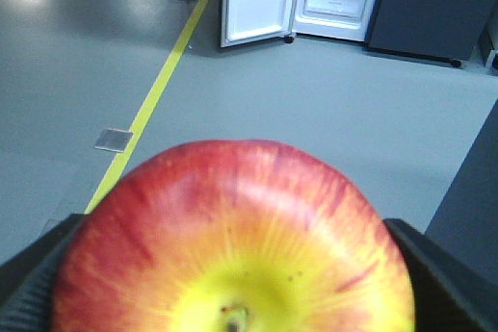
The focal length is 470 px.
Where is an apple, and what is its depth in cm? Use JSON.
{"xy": [234, 258], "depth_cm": 8.7}
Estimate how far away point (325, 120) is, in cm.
194.8
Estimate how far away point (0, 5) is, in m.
2.53
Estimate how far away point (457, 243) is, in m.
0.99
